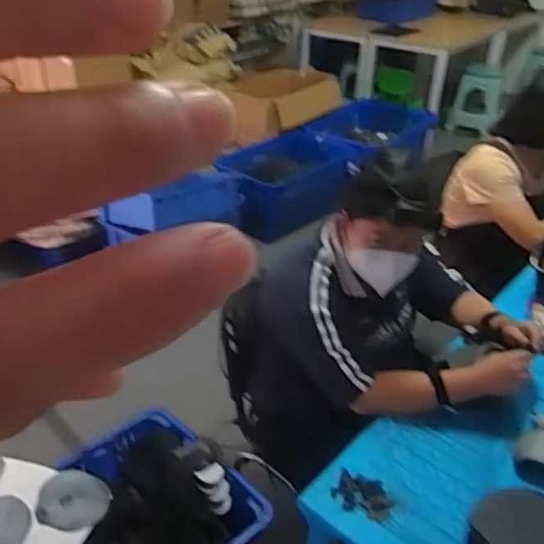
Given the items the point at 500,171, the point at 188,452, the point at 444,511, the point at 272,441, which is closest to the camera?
the point at 444,511

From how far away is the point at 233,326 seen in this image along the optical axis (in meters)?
1.495

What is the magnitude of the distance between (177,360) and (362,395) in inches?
24.08

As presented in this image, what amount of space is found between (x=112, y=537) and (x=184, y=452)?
238 mm

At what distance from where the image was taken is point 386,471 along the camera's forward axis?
3.615 feet

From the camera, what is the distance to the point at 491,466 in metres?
1.132

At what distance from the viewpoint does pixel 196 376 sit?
1.649 m

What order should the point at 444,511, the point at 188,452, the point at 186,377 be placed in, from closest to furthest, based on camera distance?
the point at 444,511, the point at 188,452, the point at 186,377

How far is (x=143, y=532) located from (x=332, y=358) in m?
0.560

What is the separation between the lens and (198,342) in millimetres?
1662

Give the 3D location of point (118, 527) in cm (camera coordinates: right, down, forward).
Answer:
(-34.1, 56.6, 127.0)

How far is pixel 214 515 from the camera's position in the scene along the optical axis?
1.262 m

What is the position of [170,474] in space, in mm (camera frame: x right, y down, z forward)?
(-236, 464, 1326)

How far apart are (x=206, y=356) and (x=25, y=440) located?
1.724 feet

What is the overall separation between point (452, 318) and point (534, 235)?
0.518 meters

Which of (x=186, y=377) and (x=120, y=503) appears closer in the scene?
(x=120, y=503)

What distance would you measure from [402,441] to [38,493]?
2.551 feet

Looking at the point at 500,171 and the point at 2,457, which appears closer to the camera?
the point at 2,457

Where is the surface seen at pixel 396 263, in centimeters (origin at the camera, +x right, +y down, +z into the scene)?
(25.3, -1.7, 125.0)

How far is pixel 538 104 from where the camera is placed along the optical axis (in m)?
1.948

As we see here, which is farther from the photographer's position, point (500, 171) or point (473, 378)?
point (500, 171)

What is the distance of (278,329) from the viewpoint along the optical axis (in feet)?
4.546

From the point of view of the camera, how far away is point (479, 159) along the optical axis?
2019mm
